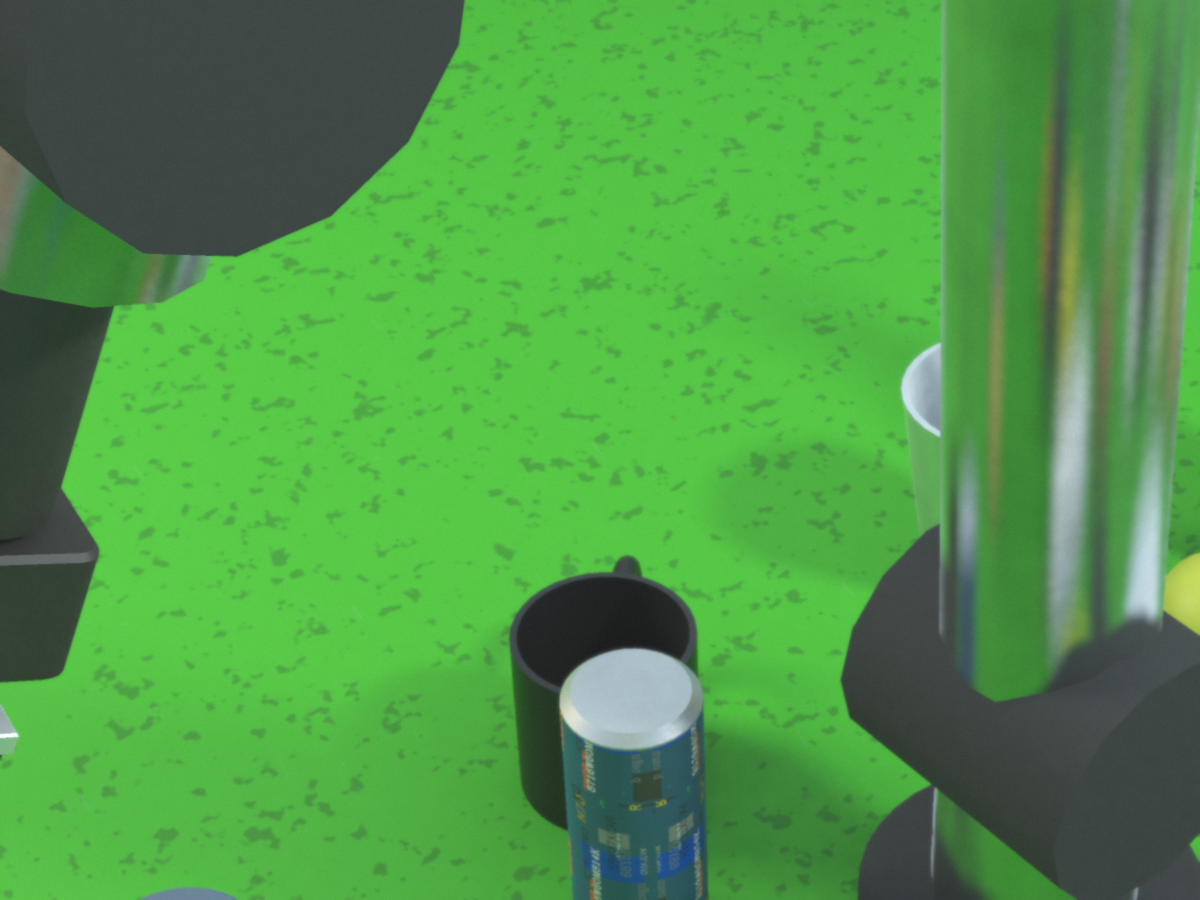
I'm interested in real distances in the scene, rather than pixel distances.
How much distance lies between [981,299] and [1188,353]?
0.554 m

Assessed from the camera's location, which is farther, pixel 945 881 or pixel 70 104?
pixel 945 881

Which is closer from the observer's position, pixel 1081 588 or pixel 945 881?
pixel 1081 588

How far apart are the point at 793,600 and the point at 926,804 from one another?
172 mm

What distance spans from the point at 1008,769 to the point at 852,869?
0.595ft

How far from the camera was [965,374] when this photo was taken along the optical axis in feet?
2.997

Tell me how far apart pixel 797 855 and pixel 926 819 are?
0.207 ft

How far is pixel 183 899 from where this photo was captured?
0.958 metres

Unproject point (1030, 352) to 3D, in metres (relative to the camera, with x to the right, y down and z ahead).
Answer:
(0.134, -0.030, 0.889)

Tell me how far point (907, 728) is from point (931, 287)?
0.482m

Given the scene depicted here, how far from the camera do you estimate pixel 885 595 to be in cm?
103.1

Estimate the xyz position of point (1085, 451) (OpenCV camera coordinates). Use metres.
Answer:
(0.155, 0.000, 0.911)

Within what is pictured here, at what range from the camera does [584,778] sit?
105.0cm

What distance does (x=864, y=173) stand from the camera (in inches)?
61.11

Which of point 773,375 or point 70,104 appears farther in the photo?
point 773,375

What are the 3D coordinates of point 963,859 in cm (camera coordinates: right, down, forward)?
(13.5, 15.2, 105.5)

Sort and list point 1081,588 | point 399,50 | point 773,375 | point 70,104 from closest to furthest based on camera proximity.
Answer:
1. point 70,104
2. point 399,50
3. point 1081,588
4. point 773,375

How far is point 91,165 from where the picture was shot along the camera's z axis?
0.550m

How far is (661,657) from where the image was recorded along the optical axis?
1061 mm

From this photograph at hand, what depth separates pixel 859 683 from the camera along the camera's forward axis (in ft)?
3.416

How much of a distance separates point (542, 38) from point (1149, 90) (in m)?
0.883

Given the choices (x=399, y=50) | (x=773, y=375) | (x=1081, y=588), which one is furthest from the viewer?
(x=773, y=375)

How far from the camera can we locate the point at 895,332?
4.718ft
